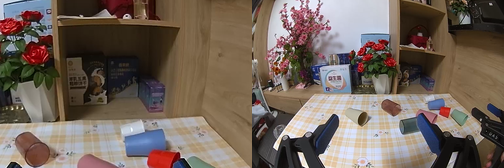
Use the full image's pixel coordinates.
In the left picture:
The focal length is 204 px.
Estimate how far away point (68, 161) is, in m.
0.529
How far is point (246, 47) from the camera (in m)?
0.439
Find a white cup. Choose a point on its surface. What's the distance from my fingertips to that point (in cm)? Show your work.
Where the fingertips would meet: at (97, 167), depth ≈ 12.9 cm
White cup: at (132, 127), depth ≈ 58.6 cm
Forward = object depth - fingertip depth = 58.6 - 12.9 = 45.7 cm
Right of the fingertips ≈ 10.6 cm
Down from the fingertips ≈ 1.2 cm
Distance = √(forward² + right² + down²) = √(45.7² + 10.6² + 1.2²) = 46.9 cm
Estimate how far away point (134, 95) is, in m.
1.006
